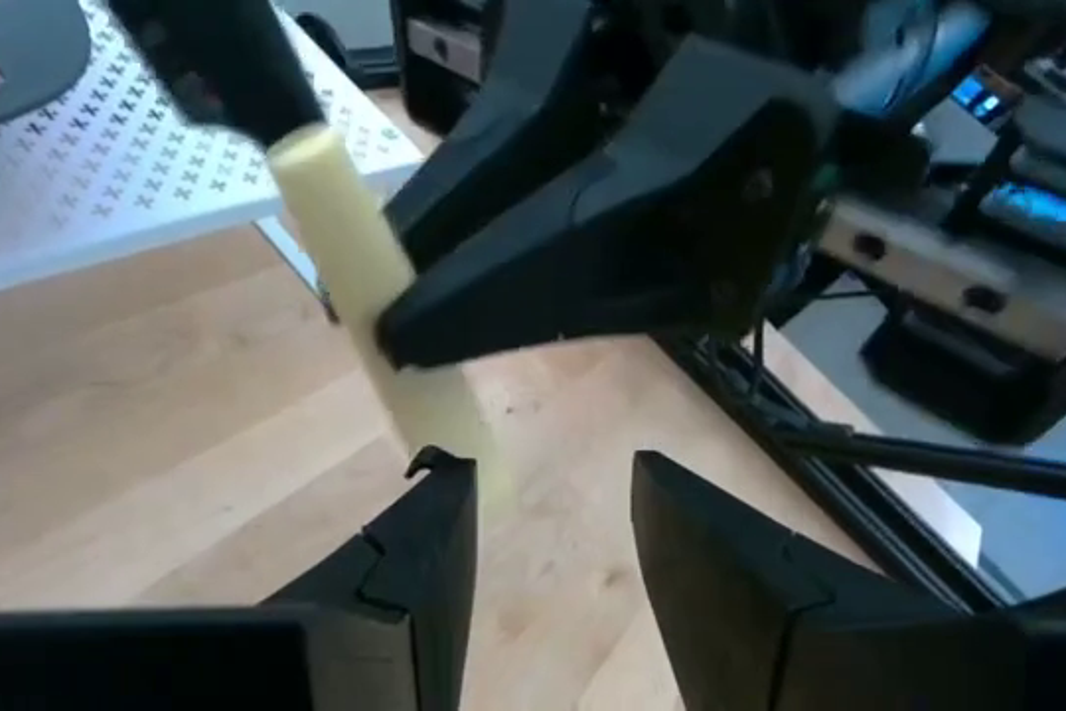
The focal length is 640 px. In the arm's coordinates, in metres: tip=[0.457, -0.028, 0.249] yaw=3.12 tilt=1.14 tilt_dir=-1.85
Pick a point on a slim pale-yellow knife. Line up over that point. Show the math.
Slim pale-yellow knife: pixel (354, 247)
Going straight down, the gripper lands: below the image
Error right in the image ~ -0.043 m
Error up in the image ~ 0.022 m
Image right, in the arm's axes = (cos(yaw), sin(yaw)) = (cos(3.12), sin(3.12)) = (-1.000, 0.022)
Image up, in the arm's axes = (-sin(yaw), cos(yaw)) = (-0.022, -1.000)
Move = error right * image right + error up * image up = -0.043 * (-1.000, 0.022) + 0.022 * (-0.022, -1.000) = (0.043, -0.023) m
New position = tip + move = (0.457, -0.028) + (0.043, -0.023) = (0.500, -0.051) m
Distance to move = sqrt(0.043**2 + (-0.023)**2) = 0.049 m
Lined up to begin with (within 0.02 m)? 0.049 >= 0.02, so no
